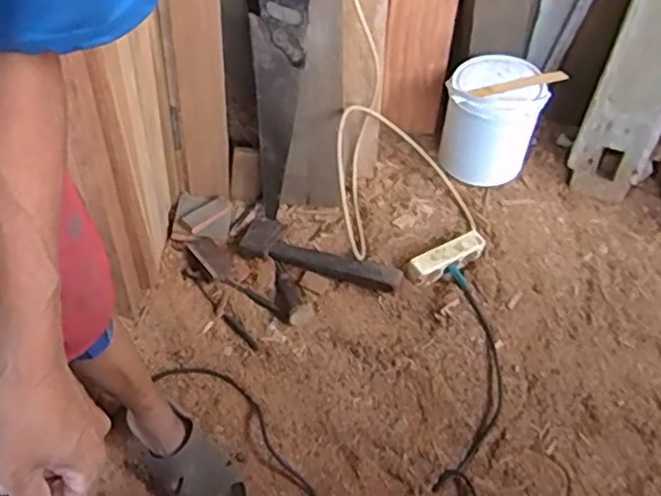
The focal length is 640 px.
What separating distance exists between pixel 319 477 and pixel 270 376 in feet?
0.63

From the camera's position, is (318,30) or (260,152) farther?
(260,152)

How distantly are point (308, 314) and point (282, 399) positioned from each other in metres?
0.16

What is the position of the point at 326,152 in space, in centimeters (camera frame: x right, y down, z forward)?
(-1.1, -17.8, 120.8)

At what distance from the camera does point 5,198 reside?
14.92 inches

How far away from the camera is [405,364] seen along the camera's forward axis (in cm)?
117.4

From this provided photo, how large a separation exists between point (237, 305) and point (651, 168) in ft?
2.84

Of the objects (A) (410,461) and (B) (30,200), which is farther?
(A) (410,461)

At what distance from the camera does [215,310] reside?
119.5 cm

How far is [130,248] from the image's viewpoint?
1105 mm

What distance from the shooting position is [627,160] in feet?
4.37

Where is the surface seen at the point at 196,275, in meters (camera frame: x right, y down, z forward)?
(-0.261, 0.053, 1.222)

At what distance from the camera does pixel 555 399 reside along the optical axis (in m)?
1.17

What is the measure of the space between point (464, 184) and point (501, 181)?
2.84 inches

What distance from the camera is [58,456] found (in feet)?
1.34

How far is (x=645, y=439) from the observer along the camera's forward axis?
3.810ft

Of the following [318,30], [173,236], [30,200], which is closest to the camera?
[30,200]

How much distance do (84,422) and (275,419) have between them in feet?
2.39

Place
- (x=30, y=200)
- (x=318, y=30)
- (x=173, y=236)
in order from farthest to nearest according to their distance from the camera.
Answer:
1. (x=173, y=236)
2. (x=318, y=30)
3. (x=30, y=200)

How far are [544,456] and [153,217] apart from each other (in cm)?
80.3

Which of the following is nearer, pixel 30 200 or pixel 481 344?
pixel 30 200

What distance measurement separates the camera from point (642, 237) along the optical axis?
1.35 metres

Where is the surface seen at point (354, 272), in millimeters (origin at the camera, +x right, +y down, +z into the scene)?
(42, 45, 1206)
